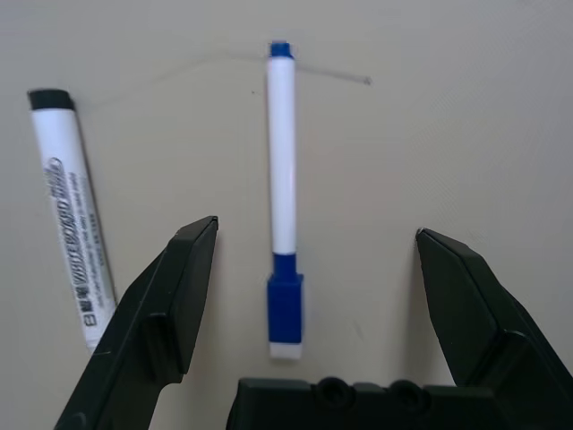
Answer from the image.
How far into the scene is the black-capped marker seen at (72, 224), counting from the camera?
approx. 5.5 inches
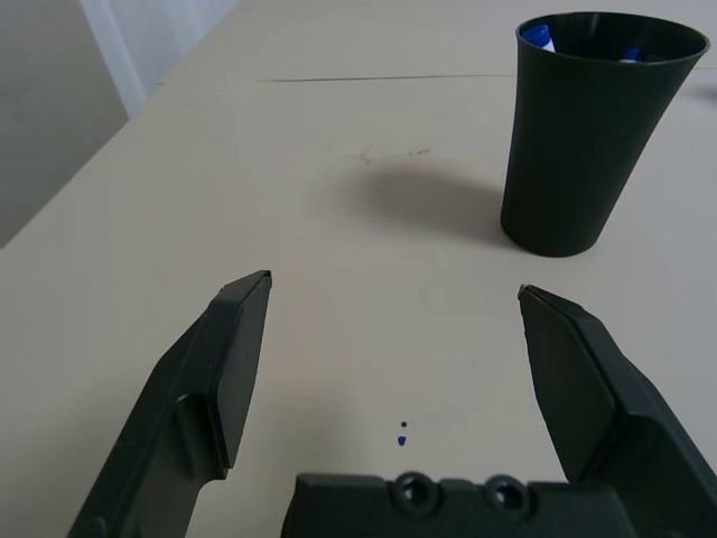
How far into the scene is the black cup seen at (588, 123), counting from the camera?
approx. 7.8 inches
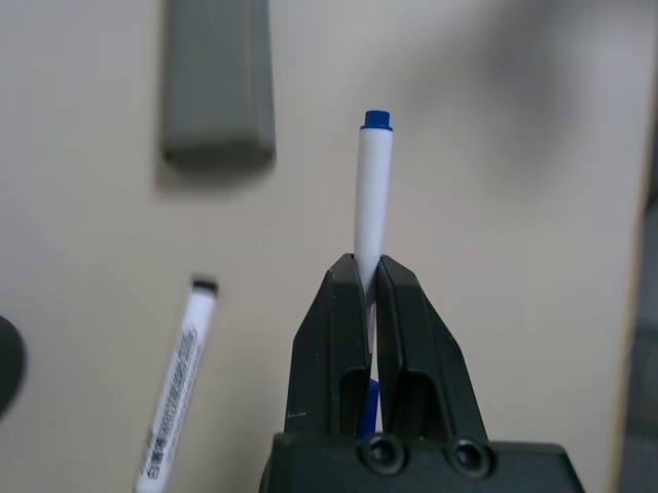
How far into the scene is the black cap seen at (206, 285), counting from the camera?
approx. 8.5 inches
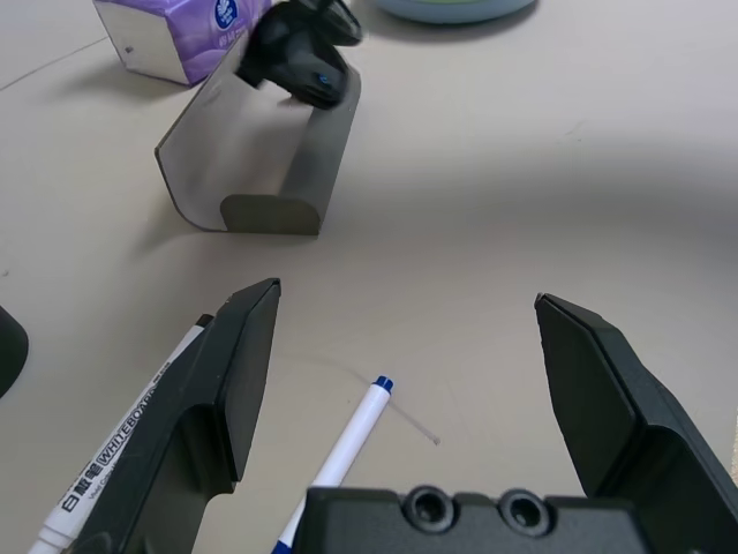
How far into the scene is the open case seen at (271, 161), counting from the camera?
approx. 12.6 inches
